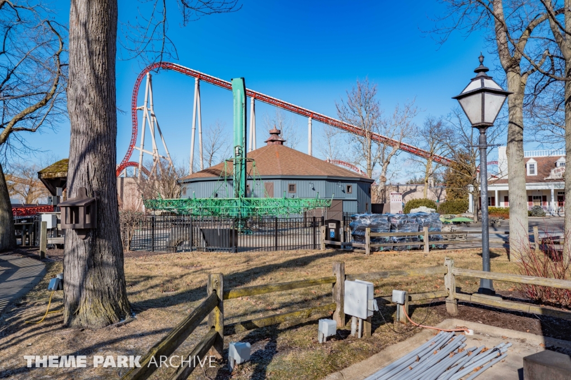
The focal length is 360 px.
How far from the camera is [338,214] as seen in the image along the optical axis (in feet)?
105

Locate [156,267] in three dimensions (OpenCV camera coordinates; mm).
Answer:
(-4305, 2585, 11852)

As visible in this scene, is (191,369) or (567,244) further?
(567,244)

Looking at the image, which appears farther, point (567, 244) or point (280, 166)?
point (280, 166)

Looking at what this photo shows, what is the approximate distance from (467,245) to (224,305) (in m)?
15.6

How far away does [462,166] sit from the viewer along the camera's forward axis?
1511 inches

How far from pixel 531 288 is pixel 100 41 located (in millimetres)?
9589

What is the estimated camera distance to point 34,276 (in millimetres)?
10141

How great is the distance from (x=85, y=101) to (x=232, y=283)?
557cm

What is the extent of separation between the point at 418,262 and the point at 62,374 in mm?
11556

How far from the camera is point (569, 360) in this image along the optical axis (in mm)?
3680

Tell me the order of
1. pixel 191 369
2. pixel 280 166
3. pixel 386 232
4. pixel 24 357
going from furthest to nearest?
1. pixel 280 166
2. pixel 386 232
3. pixel 24 357
4. pixel 191 369

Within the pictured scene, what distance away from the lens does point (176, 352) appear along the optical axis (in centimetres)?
511

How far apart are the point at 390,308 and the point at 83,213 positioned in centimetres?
597

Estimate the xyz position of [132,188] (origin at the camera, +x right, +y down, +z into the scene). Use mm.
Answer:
(-20352, -222, 47250)

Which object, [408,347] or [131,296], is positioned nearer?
[408,347]

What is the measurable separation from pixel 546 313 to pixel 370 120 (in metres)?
38.1

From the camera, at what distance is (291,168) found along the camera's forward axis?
3428 cm

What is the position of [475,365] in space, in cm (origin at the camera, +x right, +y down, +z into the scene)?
(246, 226, 458)

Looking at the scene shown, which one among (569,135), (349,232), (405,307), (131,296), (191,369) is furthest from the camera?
(349,232)

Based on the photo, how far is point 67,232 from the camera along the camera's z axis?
600cm

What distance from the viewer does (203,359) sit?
14.6 feet

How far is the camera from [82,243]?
19.4ft
